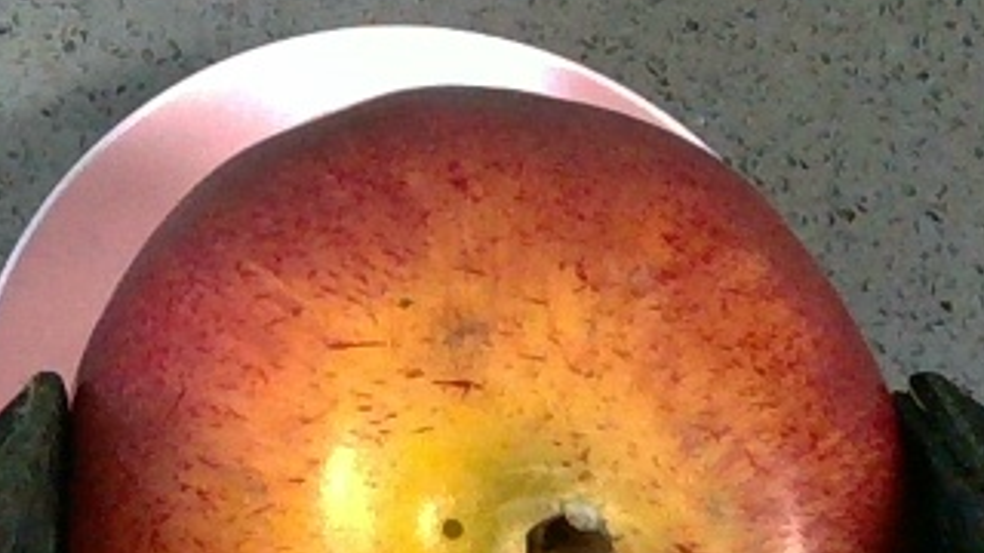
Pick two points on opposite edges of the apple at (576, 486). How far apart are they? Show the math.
Physical span ≈ 6.0 cm
Opposite edges: (72, 486), (902, 486)
Span in pixels = 902 - 72 = 830 px
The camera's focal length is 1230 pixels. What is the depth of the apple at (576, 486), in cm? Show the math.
Distance from the camera = focal length · physical span / span in pixels = 1230 · 6.0 / 830 = 8.9 cm
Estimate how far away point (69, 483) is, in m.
0.090
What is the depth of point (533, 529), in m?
0.083
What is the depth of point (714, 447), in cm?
8.4
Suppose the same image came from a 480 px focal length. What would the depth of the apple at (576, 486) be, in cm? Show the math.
Distance from the camera = focal length · physical span / span in pixels = 480 · 6.0 / 830 = 3.5 cm
